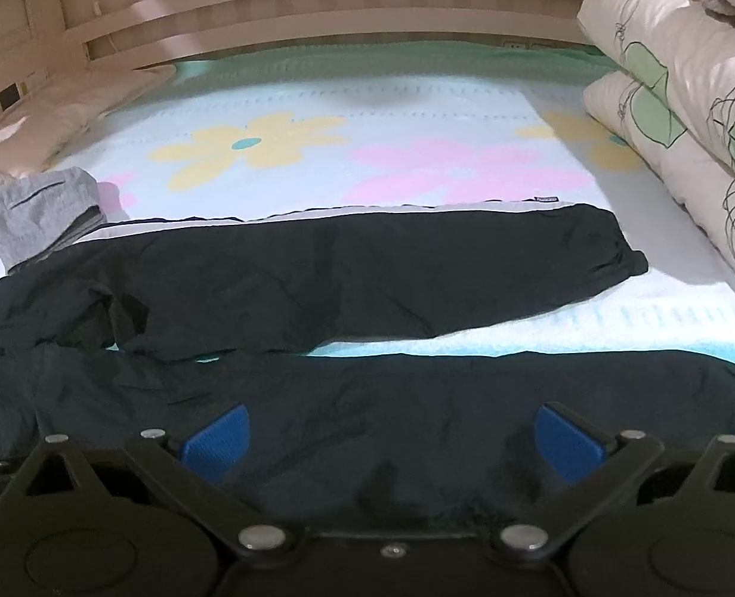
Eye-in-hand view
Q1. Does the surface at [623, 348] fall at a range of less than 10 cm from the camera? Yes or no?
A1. no

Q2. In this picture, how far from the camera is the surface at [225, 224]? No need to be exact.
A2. 49 cm

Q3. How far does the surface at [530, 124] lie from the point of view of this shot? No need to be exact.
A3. 65 cm

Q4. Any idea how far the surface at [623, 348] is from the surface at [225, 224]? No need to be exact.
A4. 43 cm

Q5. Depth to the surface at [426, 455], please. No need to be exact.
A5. 26 cm

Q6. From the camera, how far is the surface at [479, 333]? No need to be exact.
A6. 34 cm

